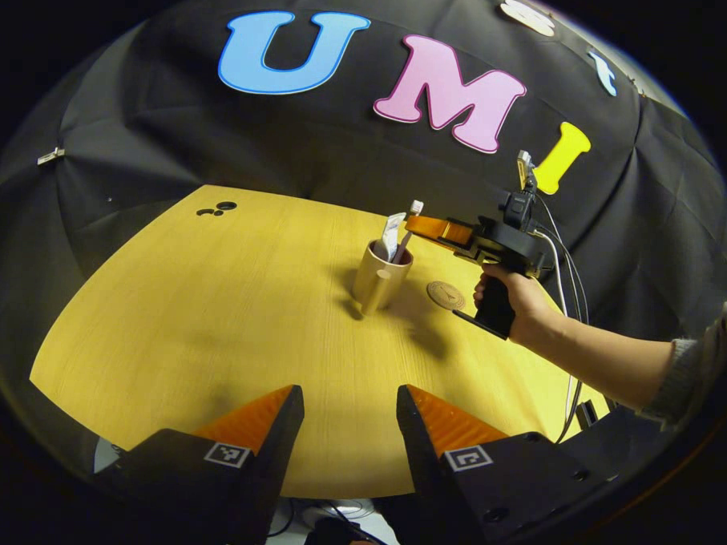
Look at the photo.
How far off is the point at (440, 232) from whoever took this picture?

Around 32.0 cm.

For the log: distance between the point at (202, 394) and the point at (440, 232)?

Around 37.8 cm.

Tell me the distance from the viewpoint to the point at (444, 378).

Around 34.9 cm.

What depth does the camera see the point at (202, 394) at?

Around 22.7 cm.

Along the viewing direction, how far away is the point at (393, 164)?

Around 61.9 cm.

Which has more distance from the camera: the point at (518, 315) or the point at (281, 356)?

The point at (281, 356).

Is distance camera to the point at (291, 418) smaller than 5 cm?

No.

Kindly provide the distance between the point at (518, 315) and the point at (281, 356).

Around 30.3 cm.

